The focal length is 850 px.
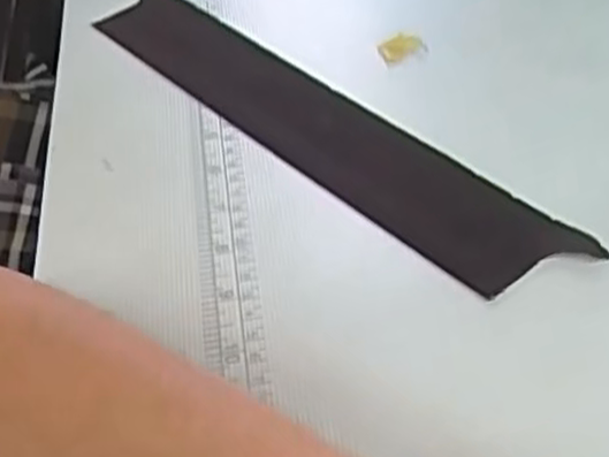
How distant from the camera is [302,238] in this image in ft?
1.121

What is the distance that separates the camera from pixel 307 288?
1.068 feet

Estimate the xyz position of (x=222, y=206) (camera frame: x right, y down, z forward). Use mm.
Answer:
(-34, -9, 360)

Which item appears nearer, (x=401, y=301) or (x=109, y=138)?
(x=401, y=301)

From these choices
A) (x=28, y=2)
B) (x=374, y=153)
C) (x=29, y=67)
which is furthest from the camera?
(x=28, y=2)

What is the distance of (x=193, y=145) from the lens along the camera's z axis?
0.390 m

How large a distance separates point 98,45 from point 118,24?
0.073ft

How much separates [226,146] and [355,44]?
0.192 meters

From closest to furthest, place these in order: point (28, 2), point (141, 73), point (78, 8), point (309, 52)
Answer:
point (141, 73)
point (78, 8)
point (309, 52)
point (28, 2)

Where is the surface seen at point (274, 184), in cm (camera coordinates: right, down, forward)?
(-1.3, -1.9, 36.3)

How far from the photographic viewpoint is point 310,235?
34.2 cm

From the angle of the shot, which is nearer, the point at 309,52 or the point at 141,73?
the point at 141,73

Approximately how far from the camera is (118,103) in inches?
16.41

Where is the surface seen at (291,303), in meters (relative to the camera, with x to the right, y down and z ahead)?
(-0.005, 0.029, 0.322)

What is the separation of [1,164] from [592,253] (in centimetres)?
36.8

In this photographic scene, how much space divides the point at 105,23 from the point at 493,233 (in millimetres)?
258

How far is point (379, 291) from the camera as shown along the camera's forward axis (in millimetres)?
320

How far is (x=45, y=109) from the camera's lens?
0.566 metres

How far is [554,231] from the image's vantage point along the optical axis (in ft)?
1.076

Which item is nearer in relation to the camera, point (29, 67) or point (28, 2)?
point (29, 67)

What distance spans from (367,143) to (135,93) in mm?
119

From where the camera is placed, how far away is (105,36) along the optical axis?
46.6cm

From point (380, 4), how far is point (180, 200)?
0.213 m
